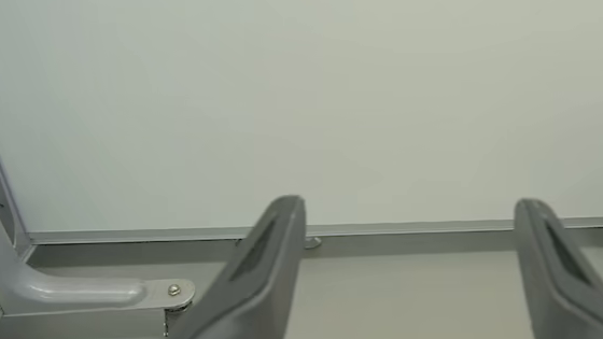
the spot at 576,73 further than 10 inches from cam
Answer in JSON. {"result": true}
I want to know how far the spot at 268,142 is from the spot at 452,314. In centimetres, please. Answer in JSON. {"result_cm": 36.3}
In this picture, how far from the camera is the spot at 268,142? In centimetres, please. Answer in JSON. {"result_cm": 73.0}
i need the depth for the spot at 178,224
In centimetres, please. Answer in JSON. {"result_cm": 79.7}
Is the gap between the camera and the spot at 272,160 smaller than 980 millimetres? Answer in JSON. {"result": true}
